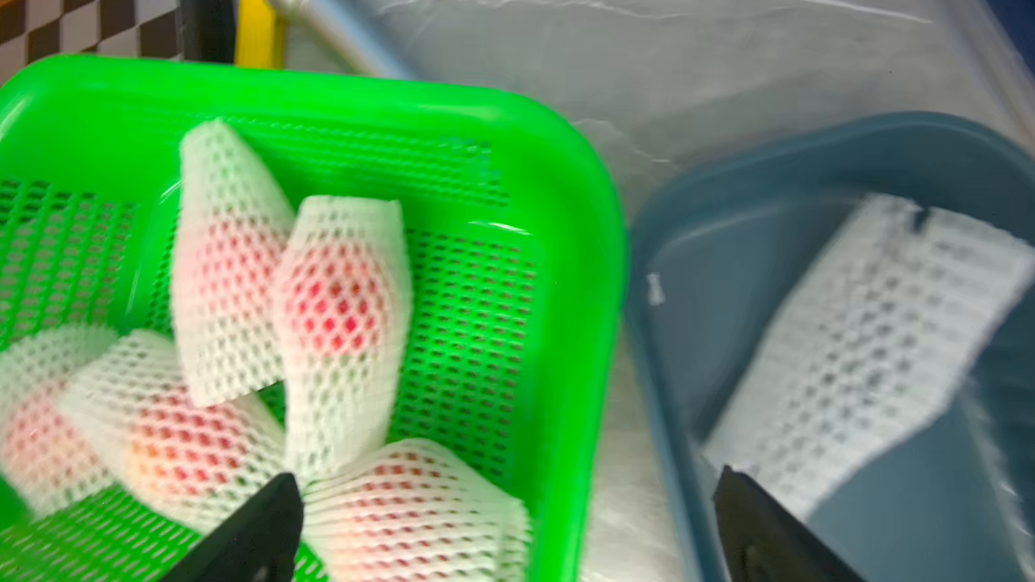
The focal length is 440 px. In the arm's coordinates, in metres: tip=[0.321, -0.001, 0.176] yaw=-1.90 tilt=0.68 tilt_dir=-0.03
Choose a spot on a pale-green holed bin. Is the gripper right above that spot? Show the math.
Pale-green holed bin: pixel (55, 219)
Spot straight below the gripper: (556, 431)
Error right in the picture ≈ -0.328 m
Error up in the picture ≈ 0.098 m
Picture right, in the arm's axes = (cos(yaw), sin(yaw)) = (cos(-1.90), sin(-1.90)) = (-0.323, -0.946)
Picture up, in the arm's axes = (-sin(yaw), cos(yaw)) = (0.946, -0.323)
Move = error right × picture right + error up × picture up = -0.328 × (-0.323, -0.946) + 0.098 × (0.946, -0.323) = (0.199, 0.279) m
New position = tip + move = (0.321, -0.001) + (0.199, 0.279) = (0.520, 0.278) m
Distance to move = √(0.199² + 0.279²) = 0.343 m
Lined up (within 0.02 m)? 0.343 ≥ 0.02, so no
